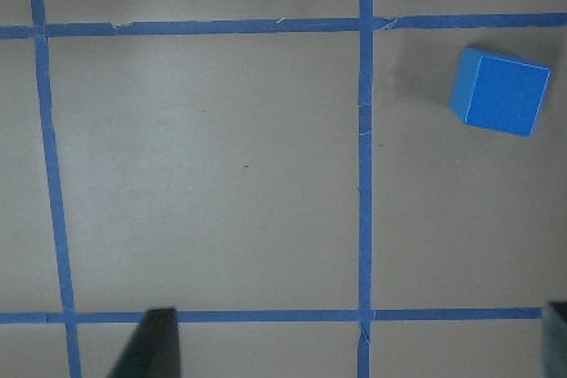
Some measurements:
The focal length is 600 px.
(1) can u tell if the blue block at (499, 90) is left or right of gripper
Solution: right
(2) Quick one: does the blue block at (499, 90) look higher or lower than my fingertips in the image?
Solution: higher
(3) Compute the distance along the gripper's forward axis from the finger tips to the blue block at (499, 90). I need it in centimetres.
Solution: about 25 centimetres
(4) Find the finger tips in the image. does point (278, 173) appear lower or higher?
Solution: higher
